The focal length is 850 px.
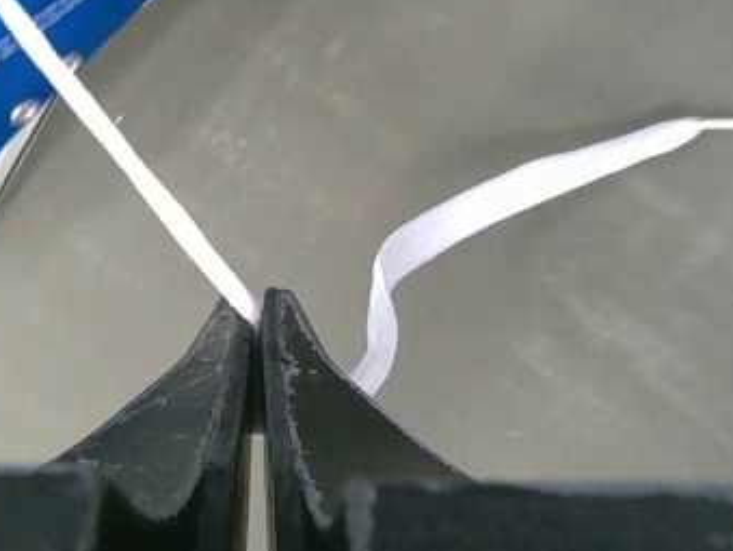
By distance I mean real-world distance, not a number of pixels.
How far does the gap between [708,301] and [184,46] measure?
159mm

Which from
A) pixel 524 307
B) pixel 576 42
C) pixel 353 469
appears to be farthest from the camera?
pixel 524 307

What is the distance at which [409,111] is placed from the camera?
23.1 cm

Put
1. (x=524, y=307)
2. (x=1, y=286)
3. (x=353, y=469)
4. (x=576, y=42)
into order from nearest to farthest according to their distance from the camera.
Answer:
(x=353, y=469), (x=576, y=42), (x=524, y=307), (x=1, y=286)

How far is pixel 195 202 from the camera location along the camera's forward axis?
247 mm

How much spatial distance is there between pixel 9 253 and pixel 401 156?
0.420 feet

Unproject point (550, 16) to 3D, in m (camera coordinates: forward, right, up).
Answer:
(0.220, 0.048, 0.067)

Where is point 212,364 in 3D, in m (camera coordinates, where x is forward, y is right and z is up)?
(0.106, -0.019, -0.011)

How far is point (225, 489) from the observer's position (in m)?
0.074

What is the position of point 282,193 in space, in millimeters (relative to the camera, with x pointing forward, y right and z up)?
(243, -24, 24)

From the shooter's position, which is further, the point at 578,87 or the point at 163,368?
the point at 163,368

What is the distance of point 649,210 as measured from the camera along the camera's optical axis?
231 mm

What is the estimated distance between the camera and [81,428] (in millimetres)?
274

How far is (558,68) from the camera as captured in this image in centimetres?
22.3

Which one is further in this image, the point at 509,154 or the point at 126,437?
the point at 509,154

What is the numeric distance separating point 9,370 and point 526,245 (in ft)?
0.554

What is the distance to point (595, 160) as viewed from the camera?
9.01 inches

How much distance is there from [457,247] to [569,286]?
3.2 centimetres

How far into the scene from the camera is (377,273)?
0.243 m

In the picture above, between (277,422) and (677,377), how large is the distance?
0.178m

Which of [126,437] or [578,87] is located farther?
[578,87]

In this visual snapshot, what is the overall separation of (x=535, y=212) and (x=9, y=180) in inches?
6.12

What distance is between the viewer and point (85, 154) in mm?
247
